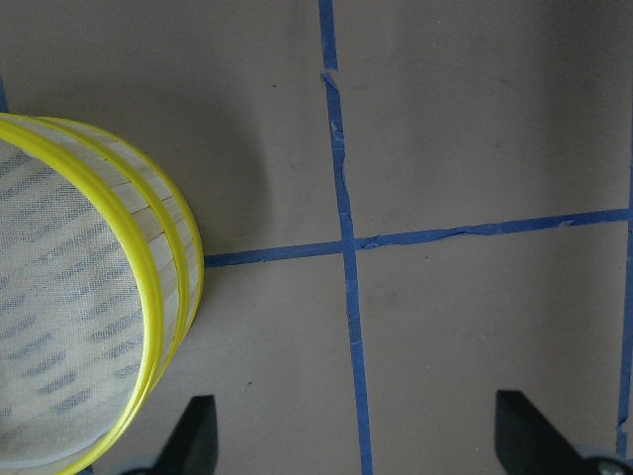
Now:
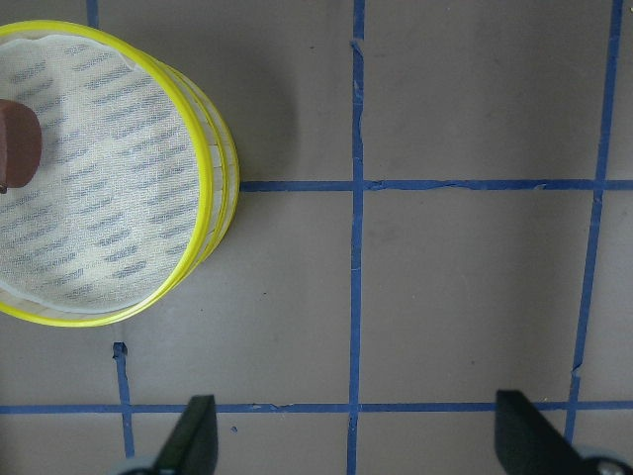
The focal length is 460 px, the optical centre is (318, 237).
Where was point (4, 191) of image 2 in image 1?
out of view
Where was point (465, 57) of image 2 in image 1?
[463, 80]
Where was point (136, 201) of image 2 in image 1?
[67, 318]
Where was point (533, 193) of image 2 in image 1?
[558, 232]
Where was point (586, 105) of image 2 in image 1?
[612, 122]
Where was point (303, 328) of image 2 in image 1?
[299, 417]
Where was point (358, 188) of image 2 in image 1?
[349, 249]
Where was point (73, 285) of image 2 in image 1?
[1, 429]
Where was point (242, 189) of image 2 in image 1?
[208, 265]
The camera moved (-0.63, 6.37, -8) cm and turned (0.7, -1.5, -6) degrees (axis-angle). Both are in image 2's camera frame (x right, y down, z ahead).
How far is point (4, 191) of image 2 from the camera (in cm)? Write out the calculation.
Match in image 1: out of view, so can't triangulate
Estimated depth ≈ 34.6 cm
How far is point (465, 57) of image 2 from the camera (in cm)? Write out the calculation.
Match in image 1: (463, 80)
Lens distortion: small
Without the rotation = (463, 80) rotated by (-0.7, 1.5, 6) degrees = (491, 102)
Shift in y = 102 - 57 = 45 px
Pixels from centre = 102 - 237 = -135 px
Depth = (focal length * move down - pixels from centre * move ahead) / shift = (460 * 6.37 - (-135) * (-8)) / 45 = (2930.2 - 1080) / 45 = 1850.2 / 45 = 41.1 cm
